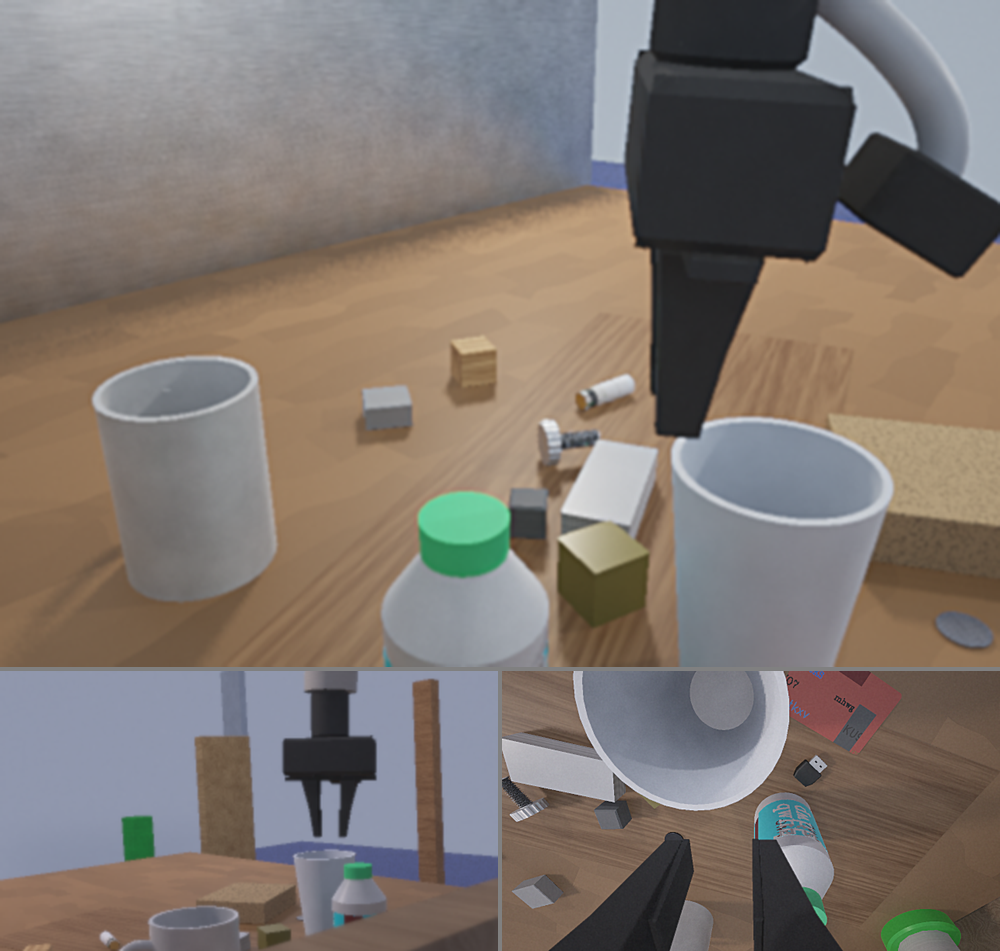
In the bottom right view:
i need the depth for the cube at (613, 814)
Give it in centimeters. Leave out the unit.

22

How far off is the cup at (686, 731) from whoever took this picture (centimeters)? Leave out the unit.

16

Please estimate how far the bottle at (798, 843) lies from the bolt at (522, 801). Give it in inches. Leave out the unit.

10

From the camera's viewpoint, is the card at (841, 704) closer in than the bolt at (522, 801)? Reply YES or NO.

YES

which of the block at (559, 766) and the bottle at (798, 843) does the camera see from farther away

block

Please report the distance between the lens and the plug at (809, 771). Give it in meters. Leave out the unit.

0.21

